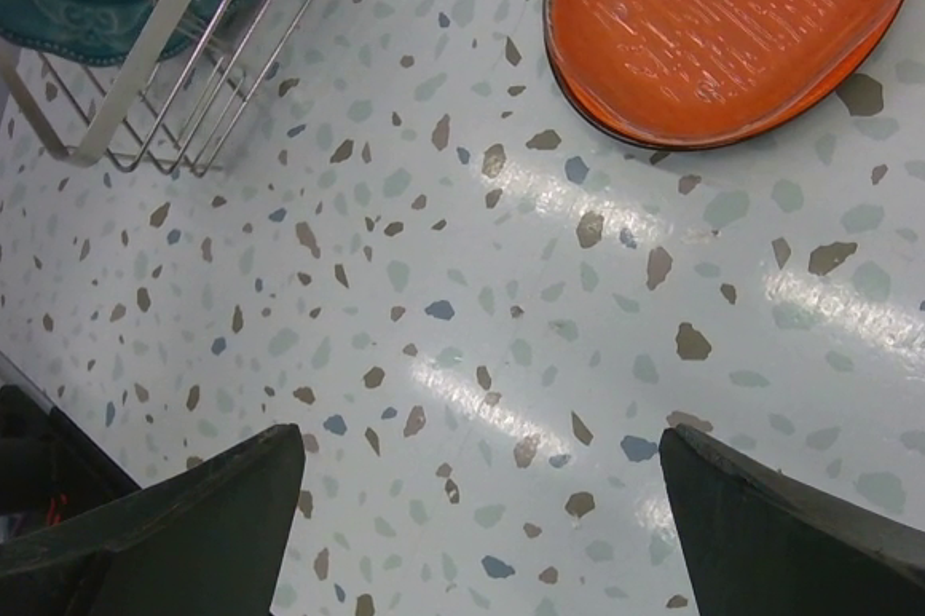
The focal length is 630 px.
Should the TCP slide left or right to align with the dish rack at (123, 104)? left
For this image, determine the depth of the orange plate at (675, 56). In millimetres, please. 285
What's the camera's distance to the dish rack at (123, 104) in millimetres? 332
Is the orange plate at (675, 56) to the gripper's left or to its right? right
